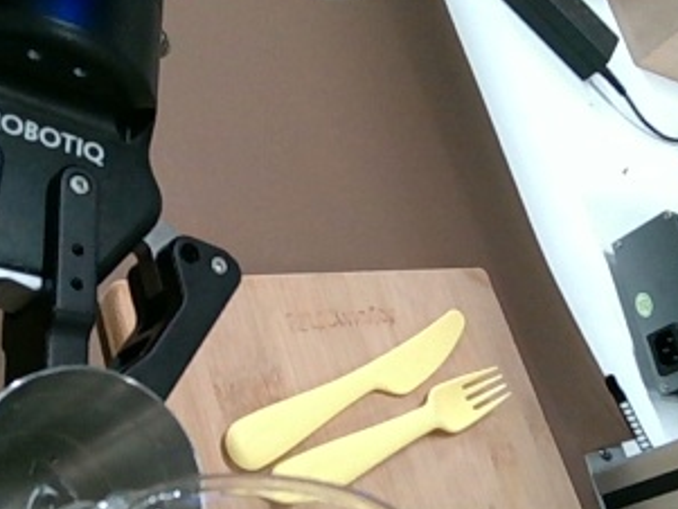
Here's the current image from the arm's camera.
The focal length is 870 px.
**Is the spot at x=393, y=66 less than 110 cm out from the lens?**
Yes.

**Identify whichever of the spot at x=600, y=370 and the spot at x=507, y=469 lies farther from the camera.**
The spot at x=600, y=370.

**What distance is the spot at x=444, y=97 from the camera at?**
Roughly 61.5 cm.

